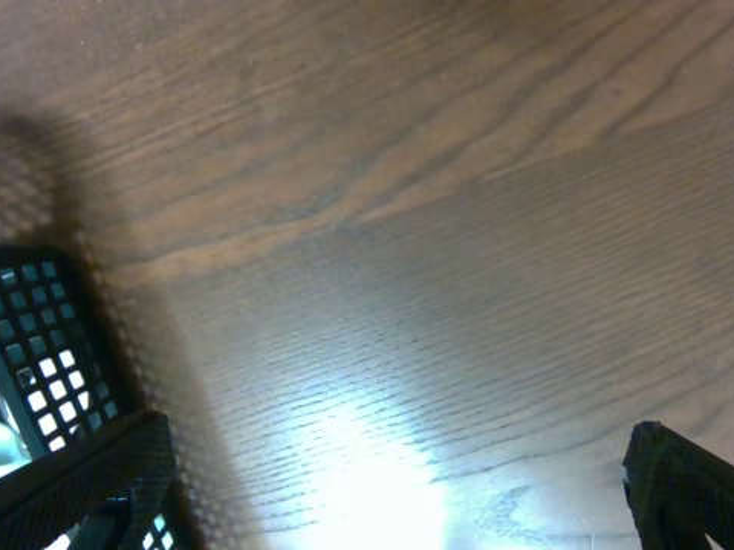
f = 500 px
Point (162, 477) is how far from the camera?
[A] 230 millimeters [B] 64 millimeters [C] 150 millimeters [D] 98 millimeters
D
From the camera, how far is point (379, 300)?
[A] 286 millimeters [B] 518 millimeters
A
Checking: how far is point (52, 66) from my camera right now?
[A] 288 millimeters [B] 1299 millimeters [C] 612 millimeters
A
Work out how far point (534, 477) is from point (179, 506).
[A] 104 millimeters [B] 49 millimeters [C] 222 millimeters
C
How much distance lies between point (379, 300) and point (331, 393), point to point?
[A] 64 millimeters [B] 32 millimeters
A
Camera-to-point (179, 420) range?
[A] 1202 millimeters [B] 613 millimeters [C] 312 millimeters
C
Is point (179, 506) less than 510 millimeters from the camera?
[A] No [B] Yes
B
